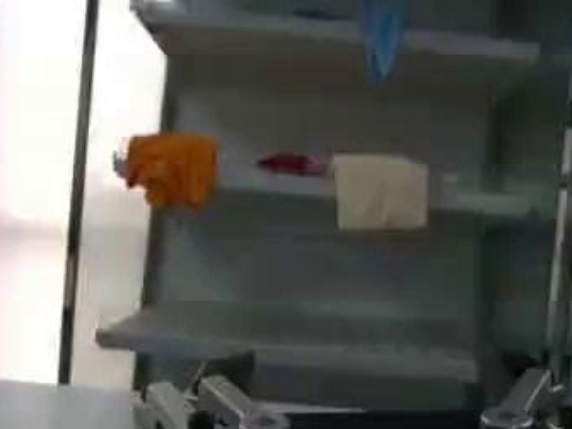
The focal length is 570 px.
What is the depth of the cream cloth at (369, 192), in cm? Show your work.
Actual size ~ 19.0 cm
Opposite edges: (337, 192), (427, 192)
Apparent size = 427 - 337 = 90 px
Distance = focal length * actual size / apparent size = 570 * 19.0 / 90 = 120.3 cm
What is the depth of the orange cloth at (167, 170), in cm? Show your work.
Actual size ~ 18.8 cm
Opposite edges: (125, 170), (215, 170)
Apparent size = 215 - 125 = 90 px
Distance = focal length * actual size / apparent size = 570 * 18.8 / 90 = 119.1 cm
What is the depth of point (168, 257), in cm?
154.6
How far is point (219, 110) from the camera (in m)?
1.562
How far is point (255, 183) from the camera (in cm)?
120.0
